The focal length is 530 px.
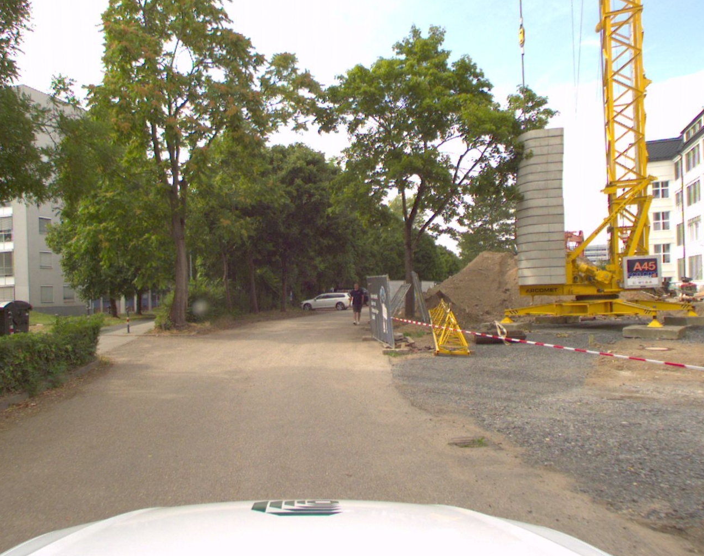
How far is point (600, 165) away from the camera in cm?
1896

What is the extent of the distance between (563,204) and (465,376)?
10.3 m

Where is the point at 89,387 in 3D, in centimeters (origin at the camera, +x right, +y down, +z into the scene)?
(-432, 178, 824)

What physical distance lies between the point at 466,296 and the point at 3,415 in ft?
89.5

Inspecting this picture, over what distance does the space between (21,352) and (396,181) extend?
15.9m

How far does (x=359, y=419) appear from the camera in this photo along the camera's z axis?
6.57 metres

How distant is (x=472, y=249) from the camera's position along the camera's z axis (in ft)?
266

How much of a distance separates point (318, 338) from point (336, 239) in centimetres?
1716

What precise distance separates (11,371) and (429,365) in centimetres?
762

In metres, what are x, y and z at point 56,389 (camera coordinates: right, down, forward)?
(-4.79, 1.78, 8.04)

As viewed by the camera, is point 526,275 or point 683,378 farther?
point 526,275

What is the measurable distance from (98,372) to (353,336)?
370 inches

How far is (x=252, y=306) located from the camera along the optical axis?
34748 mm

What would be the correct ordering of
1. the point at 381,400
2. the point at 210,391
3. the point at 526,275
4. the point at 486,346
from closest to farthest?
1. the point at 381,400
2. the point at 210,391
3. the point at 486,346
4. the point at 526,275

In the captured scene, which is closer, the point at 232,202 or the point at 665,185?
the point at 232,202

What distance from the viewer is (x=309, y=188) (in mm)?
30523

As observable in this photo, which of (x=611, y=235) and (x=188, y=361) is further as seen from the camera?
(x=611, y=235)

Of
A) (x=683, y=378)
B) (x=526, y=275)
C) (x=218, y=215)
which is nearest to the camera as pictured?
(x=683, y=378)

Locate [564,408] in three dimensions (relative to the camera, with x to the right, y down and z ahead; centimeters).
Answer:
(280, 174, 751)

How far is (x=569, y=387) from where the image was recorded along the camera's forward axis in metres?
9.18

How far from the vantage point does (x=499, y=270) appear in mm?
33473

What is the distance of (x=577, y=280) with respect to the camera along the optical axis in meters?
18.8

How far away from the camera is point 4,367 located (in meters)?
6.92
